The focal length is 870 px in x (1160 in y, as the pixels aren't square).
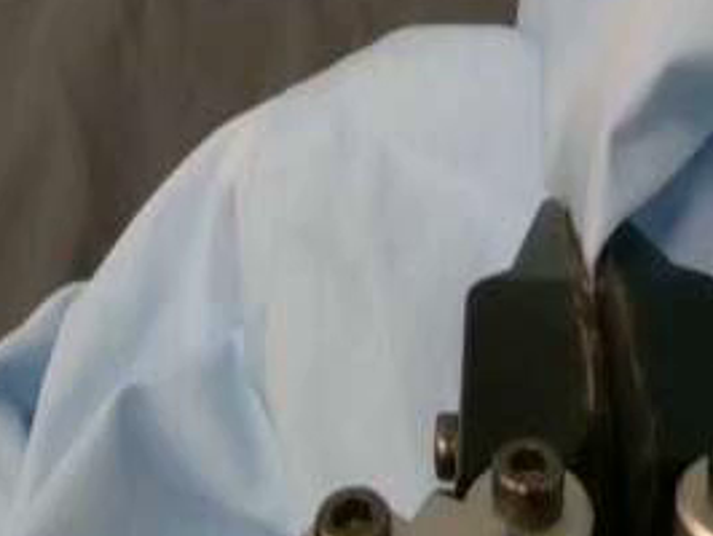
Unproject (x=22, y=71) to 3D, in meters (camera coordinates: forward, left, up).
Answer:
(0.278, 0.098, 0.044)

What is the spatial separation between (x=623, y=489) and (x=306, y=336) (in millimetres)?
85

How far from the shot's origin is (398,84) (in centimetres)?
18.3

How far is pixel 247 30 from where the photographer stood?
0.905 ft

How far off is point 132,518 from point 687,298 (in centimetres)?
11.7

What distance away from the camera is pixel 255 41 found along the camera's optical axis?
10.81 inches

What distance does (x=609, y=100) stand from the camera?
0.435 ft

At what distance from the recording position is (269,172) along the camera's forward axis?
189mm

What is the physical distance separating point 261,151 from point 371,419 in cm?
5.4

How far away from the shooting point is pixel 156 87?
0.269 m

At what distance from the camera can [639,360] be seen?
0.105m

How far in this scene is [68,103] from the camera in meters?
0.271

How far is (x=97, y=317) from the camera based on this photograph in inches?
7.75

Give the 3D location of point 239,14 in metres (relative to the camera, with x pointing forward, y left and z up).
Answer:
(0.278, 0.035, 0.059)

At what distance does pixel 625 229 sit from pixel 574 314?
2.2cm

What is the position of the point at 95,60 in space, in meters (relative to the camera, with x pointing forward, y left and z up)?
(0.275, 0.076, 0.047)

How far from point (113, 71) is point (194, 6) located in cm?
2.8
